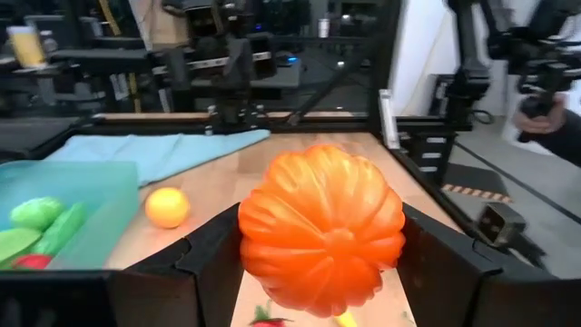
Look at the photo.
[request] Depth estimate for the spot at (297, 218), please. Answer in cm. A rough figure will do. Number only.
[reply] 8
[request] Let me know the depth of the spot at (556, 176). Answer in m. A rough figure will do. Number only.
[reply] 2.47
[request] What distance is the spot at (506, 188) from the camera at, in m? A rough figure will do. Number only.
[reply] 2.28
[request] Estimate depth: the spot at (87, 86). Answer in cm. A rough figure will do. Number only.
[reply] 245
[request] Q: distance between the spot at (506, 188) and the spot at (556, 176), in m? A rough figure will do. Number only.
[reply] 0.61
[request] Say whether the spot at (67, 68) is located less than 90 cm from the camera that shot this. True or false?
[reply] False.
